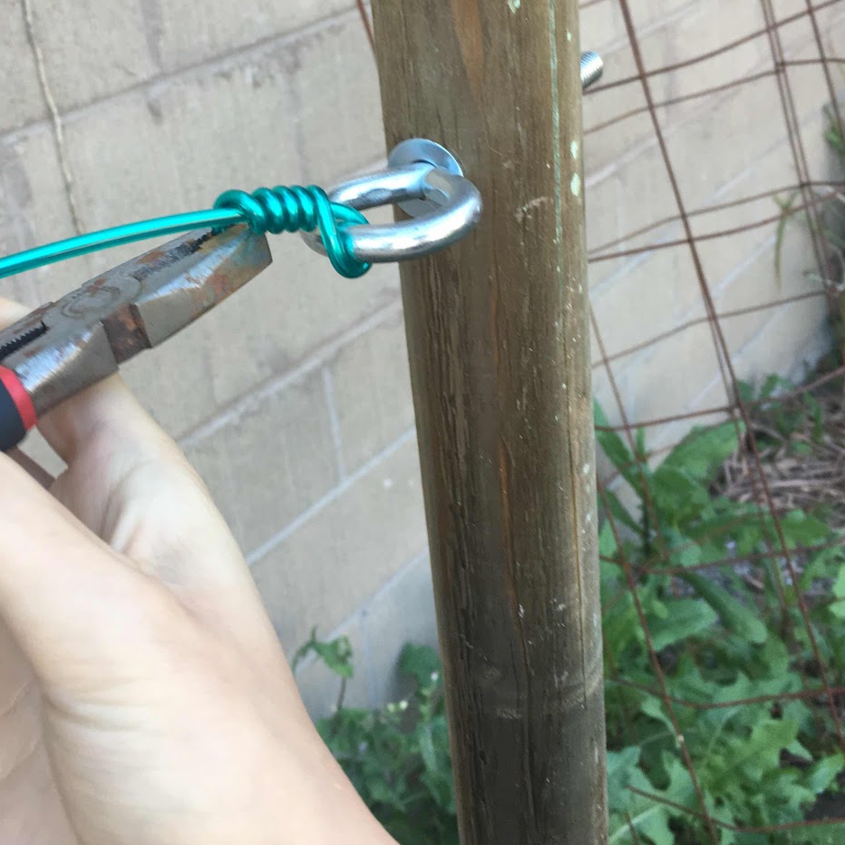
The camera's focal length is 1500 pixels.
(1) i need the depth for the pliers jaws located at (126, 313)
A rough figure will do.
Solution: Approx. 15 in
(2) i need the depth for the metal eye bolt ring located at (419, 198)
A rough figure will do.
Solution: Approx. 17 in
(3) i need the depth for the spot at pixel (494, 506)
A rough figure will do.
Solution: Approx. 18 in
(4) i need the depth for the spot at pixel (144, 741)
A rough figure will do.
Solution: Approx. 14 in
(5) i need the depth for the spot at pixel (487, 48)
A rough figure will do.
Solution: Approx. 17 in
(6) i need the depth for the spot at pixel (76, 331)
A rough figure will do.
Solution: Approx. 15 in
